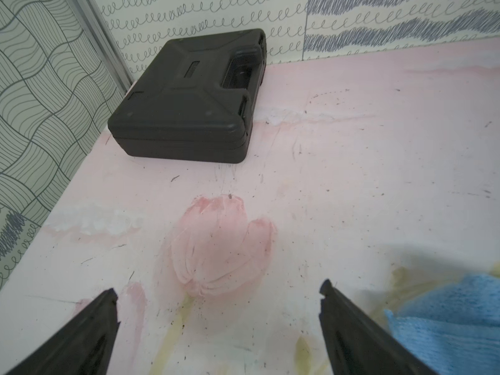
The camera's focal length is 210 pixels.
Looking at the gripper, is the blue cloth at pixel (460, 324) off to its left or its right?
Right

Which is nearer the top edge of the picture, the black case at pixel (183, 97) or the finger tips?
The black case at pixel (183, 97)

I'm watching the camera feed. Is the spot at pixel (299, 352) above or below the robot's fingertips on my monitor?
Below

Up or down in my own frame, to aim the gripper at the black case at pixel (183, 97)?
Up

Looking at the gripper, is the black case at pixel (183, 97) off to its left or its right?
Left

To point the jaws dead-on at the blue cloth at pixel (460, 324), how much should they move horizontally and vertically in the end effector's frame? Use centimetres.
14.2 cm right / 3.8 cm down

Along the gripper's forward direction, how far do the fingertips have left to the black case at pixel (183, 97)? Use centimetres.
Approx. 22.5 cm

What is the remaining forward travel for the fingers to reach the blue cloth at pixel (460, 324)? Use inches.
Approx. 0.5 in

